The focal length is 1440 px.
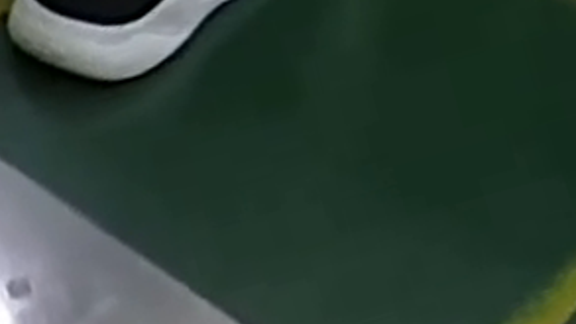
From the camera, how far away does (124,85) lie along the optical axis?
770 mm

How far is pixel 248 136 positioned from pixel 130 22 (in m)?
0.18

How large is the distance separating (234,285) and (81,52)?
248 mm

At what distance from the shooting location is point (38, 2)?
740 millimetres

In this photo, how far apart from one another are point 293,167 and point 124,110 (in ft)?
0.50

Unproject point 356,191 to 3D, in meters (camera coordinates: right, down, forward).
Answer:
(0.041, 0.018, 0.877)

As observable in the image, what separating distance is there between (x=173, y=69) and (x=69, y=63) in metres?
0.07

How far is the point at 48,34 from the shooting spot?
73.9 centimetres

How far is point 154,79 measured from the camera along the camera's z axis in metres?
0.78

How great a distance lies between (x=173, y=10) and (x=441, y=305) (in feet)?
0.81

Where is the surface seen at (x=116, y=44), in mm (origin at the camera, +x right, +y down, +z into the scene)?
(-89, -61, 744)

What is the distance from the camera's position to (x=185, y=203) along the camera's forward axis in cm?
93.3

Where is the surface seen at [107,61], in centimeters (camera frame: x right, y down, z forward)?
(-9.4, -5.2, 74.7)

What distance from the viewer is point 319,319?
35.93 inches

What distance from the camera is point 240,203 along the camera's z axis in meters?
0.92

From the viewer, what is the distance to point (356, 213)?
2.887ft

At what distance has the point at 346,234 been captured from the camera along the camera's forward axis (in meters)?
0.89
